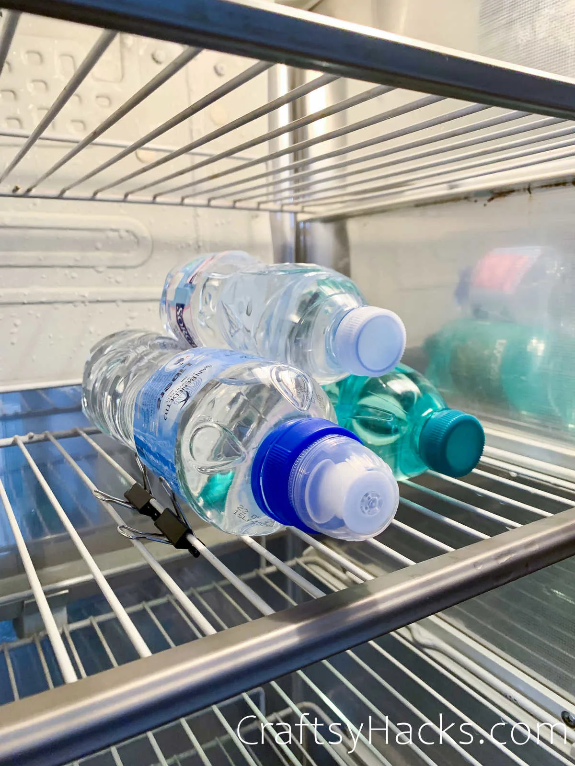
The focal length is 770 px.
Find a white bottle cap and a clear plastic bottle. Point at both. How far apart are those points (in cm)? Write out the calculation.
White bottle cap: at (370, 341), depth ~ 34.0 cm
Clear plastic bottle: at (237, 436), depth ~ 30.6 cm
Difference in the image plane ~ 6.9 cm
Depth difference = 34.0 - 30.6 = 3.4 cm
Straight-line distance = sqrt(difference in the image plane**2 + depth difference**2) = sqrt(6.9**2 + 3.4**2) = 7.7 cm
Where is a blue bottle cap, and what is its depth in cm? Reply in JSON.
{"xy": [324, 480], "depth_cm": 26.3}
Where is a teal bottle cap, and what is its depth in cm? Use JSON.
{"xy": [452, 442], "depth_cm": 33.7}
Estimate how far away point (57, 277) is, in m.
0.491
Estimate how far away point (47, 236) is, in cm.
48.5
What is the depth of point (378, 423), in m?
0.374
